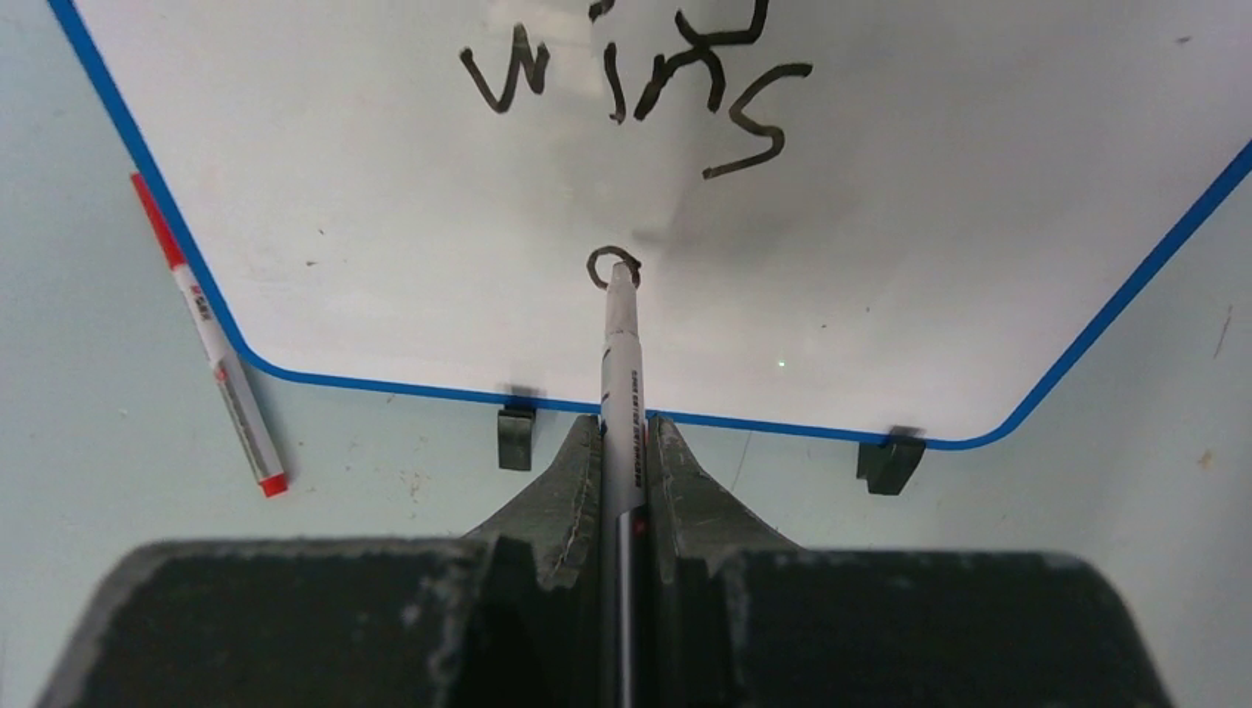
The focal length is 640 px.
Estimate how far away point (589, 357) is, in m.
0.23
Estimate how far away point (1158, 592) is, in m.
0.28
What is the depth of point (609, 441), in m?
0.13
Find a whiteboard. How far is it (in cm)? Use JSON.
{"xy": [901, 180], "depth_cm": 17.0}
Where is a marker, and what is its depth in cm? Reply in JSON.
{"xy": [223, 360], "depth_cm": 25.8}
